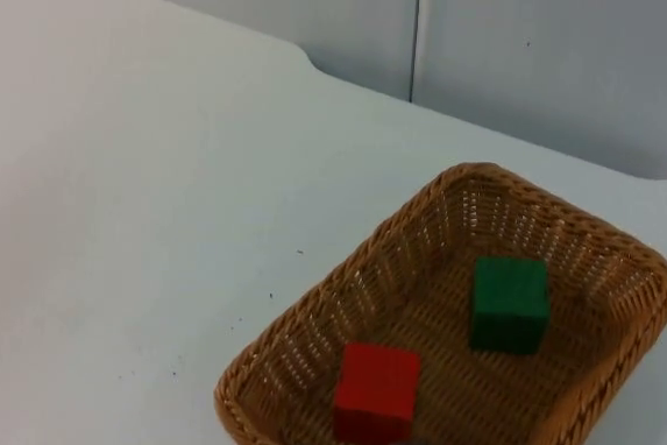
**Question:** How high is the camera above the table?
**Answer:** 449 millimetres

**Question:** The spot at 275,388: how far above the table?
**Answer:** 33 millimetres

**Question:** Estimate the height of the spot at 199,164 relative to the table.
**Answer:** 0 millimetres

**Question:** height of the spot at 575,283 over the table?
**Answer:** 21 millimetres

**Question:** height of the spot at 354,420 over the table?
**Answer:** 46 millimetres

